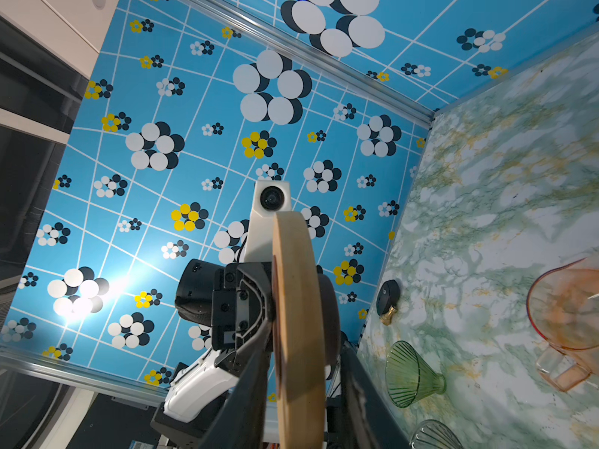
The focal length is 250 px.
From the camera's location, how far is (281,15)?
65.6 centimetres

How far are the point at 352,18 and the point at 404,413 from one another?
0.83 m

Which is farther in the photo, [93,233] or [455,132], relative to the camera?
[93,233]

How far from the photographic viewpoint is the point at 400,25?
55.9 cm

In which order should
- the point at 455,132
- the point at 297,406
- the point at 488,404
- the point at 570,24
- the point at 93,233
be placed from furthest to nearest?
1. the point at 93,233
2. the point at 455,132
3. the point at 570,24
4. the point at 488,404
5. the point at 297,406

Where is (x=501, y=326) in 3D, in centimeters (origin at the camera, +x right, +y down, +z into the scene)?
(30.5, 14.4, 37.7)

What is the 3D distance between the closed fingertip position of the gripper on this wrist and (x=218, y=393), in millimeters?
377

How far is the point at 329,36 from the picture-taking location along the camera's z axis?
0.67m

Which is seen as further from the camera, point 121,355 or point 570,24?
point 121,355

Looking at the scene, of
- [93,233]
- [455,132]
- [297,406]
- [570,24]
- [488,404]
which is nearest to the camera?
[297,406]

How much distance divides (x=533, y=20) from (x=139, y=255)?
1013 mm

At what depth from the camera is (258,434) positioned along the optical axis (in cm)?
7.7

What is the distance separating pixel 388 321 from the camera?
62.7 cm

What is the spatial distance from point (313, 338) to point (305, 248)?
0.03 meters

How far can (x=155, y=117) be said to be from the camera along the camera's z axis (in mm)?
698

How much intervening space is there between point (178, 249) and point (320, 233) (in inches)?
16.68

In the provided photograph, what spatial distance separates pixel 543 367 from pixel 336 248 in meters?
0.53

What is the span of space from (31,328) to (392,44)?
3.878 ft

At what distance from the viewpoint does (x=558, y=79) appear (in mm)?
411

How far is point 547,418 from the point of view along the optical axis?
11.67 inches

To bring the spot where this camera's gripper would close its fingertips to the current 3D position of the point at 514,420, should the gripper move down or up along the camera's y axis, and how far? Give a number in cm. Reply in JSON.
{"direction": "down", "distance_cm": 19.2}

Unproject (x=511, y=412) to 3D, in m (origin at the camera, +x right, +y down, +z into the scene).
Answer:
(0.280, 0.234, 0.332)

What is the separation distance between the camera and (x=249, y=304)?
195mm

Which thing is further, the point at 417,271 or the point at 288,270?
the point at 417,271

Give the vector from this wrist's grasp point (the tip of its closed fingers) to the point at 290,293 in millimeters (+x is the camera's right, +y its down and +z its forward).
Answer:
(-3, -26, -10)

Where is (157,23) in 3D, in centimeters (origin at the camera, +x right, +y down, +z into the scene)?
(-39.2, -51.9, 68.2)

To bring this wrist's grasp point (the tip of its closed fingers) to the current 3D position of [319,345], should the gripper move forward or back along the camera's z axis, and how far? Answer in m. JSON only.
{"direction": "back", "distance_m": 0.017}
